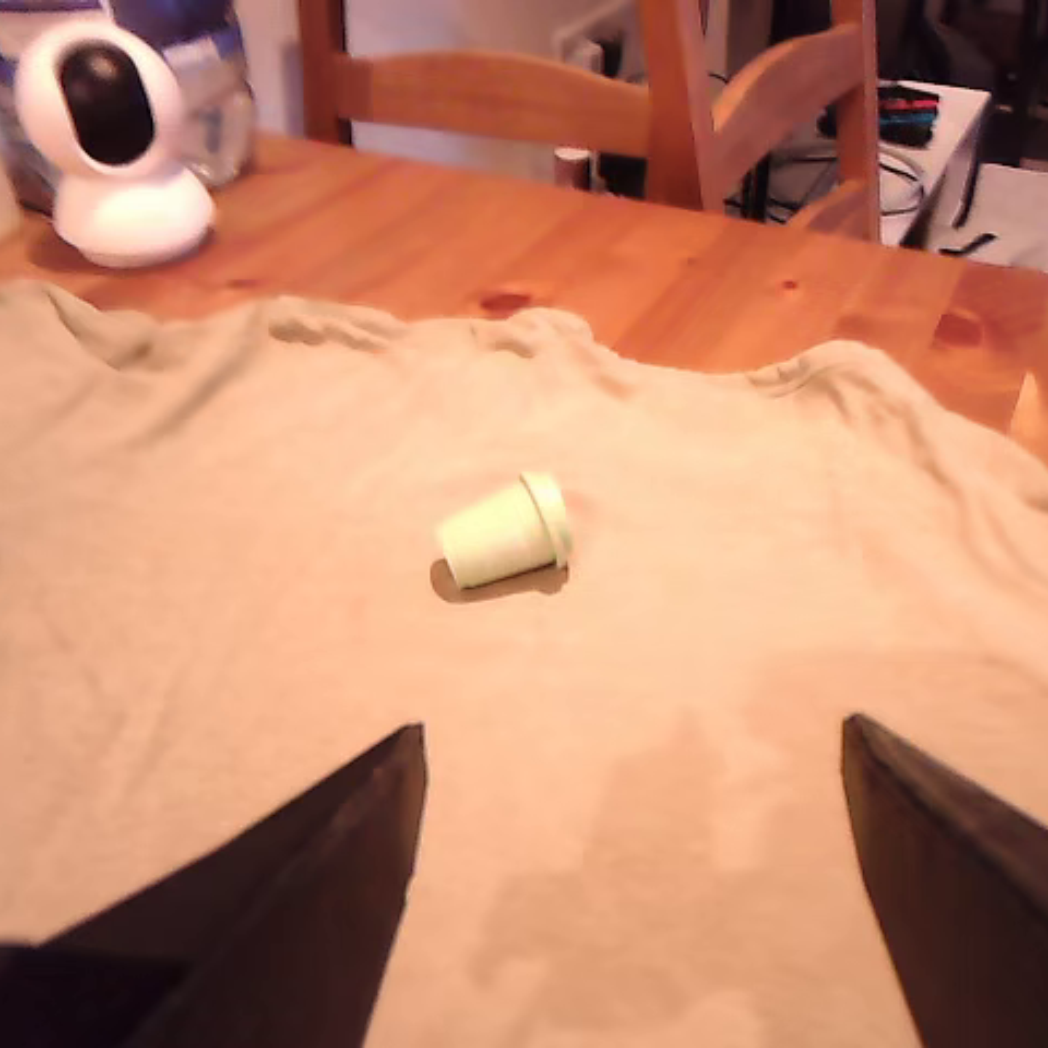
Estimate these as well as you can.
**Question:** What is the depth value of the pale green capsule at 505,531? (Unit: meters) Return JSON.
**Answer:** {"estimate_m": 0.332}

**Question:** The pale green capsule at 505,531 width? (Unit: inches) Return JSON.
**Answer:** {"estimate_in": 1.2}

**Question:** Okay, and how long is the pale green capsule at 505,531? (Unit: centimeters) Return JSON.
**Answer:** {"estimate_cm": 4.3}

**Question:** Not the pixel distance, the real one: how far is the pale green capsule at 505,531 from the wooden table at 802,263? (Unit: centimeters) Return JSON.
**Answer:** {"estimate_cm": 29.6}

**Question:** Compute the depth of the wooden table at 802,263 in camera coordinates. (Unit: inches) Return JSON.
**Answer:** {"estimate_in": 21.4}

